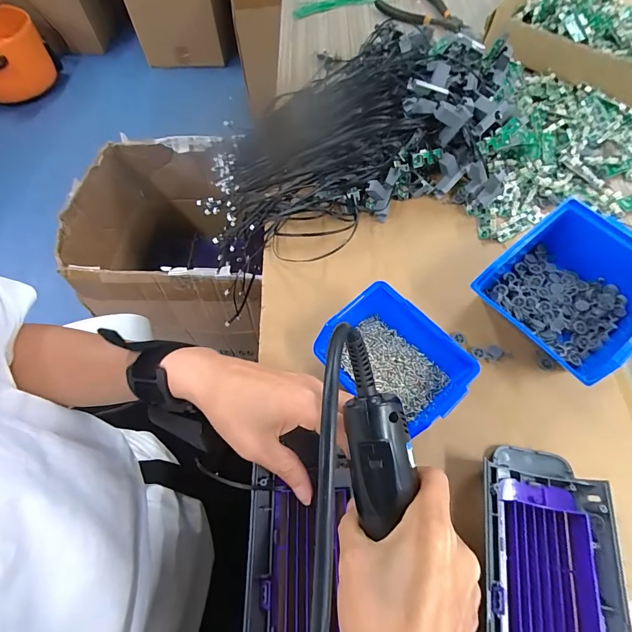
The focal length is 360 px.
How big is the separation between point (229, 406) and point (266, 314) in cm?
12.7

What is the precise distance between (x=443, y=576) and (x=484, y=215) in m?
0.35

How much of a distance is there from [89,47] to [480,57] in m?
2.16

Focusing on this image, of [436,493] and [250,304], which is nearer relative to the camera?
[436,493]

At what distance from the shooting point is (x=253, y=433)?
24.4cm

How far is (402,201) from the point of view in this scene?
0.41 m

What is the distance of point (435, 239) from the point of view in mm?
399

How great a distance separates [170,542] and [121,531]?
3.51 inches

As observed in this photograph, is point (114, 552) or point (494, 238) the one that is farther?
point (494, 238)

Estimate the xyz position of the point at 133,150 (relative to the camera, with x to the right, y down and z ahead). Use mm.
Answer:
(-407, -368, 805)

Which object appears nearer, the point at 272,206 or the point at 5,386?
the point at 5,386

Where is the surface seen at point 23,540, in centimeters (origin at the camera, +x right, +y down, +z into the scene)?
(-16.3, 12.5, 20.1)

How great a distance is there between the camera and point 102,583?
24.9 centimetres

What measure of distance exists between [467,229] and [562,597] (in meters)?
0.32

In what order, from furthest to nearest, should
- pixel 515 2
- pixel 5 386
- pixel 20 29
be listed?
1. pixel 20 29
2. pixel 515 2
3. pixel 5 386

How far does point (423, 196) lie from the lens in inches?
16.27

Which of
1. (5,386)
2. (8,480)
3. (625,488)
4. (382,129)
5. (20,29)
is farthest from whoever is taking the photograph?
(20,29)

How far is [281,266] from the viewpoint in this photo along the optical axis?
14.71 inches

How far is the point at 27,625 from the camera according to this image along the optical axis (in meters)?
0.20

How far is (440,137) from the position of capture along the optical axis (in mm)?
387

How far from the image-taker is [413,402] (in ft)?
0.96

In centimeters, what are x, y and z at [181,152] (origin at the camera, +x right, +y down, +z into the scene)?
(-29.8, -36.3, 80.6)

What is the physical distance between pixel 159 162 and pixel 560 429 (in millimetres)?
898
